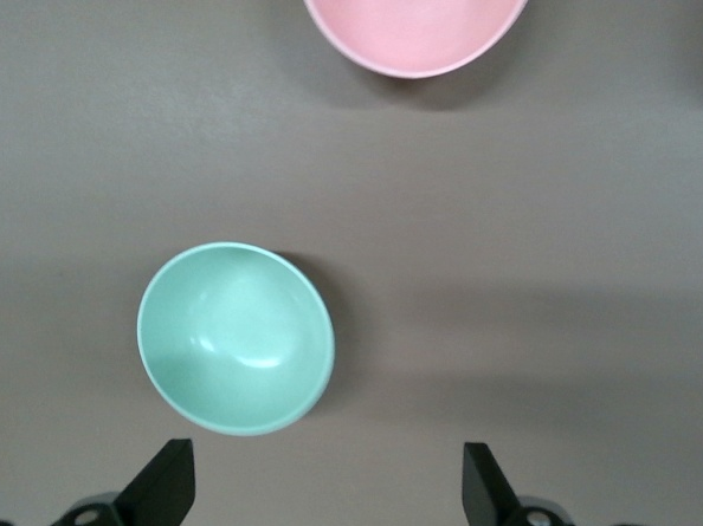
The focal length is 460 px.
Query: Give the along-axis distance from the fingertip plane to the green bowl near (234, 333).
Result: 19.9 centimeters
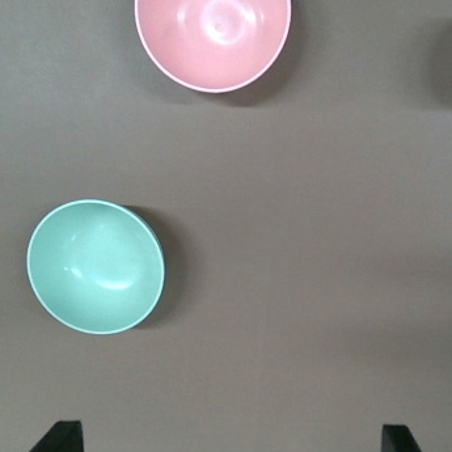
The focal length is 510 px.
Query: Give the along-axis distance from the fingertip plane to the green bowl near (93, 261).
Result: 38.1 centimeters
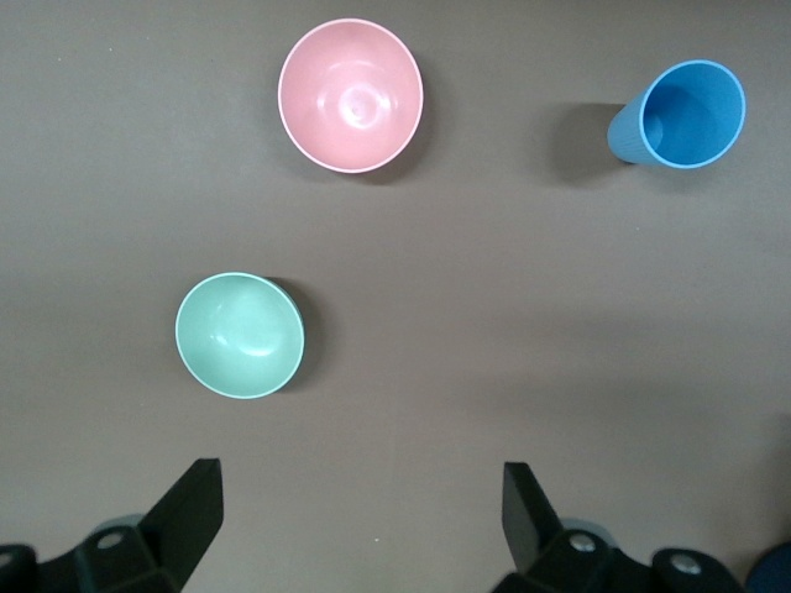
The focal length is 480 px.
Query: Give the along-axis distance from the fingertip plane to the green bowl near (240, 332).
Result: 38.1 centimeters
